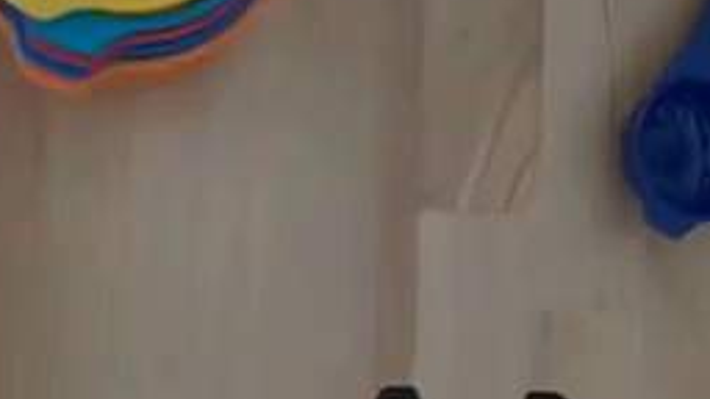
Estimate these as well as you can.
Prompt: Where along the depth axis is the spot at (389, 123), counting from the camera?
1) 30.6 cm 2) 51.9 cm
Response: 1) 30.6 cm

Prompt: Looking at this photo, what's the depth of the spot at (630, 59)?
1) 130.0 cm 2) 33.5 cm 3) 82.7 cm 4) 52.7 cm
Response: 2) 33.5 cm

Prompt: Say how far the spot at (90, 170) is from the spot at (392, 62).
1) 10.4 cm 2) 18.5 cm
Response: 1) 10.4 cm

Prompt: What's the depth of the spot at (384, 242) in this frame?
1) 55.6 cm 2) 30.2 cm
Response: 2) 30.2 cm

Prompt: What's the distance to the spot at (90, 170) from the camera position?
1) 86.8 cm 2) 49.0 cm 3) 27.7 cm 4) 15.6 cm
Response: 3) 27.7 cm

